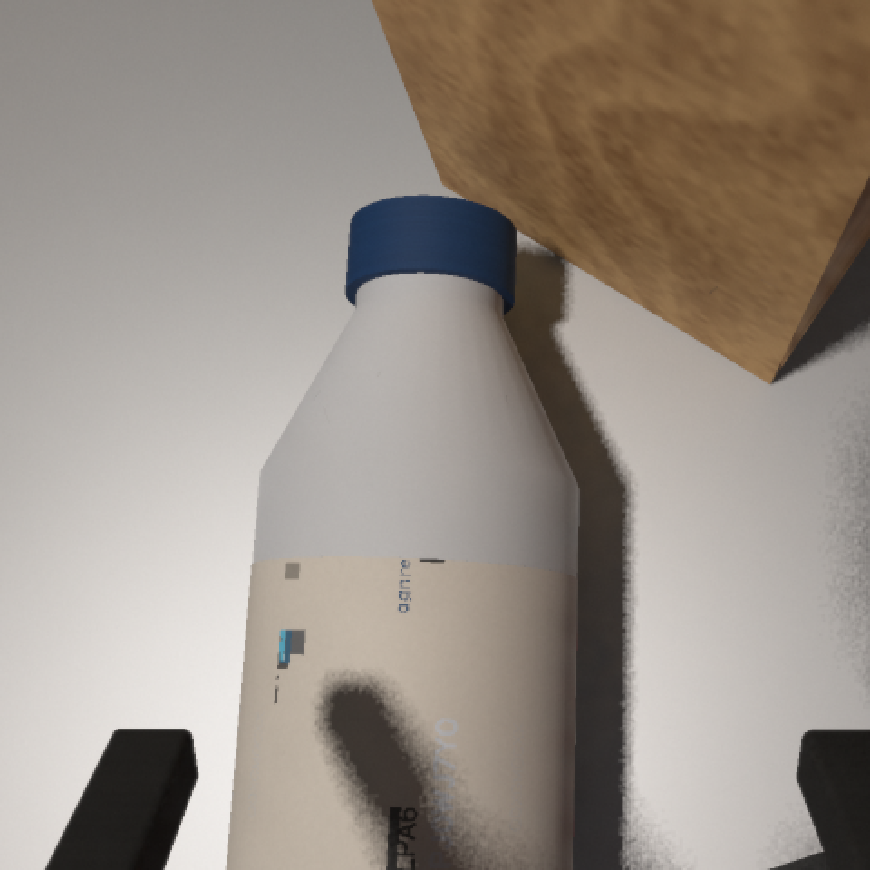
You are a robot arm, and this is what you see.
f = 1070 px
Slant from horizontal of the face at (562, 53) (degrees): 90°
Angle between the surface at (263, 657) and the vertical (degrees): 46°
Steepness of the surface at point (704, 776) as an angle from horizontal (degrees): 0°
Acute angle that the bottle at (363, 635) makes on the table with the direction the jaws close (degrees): 88°
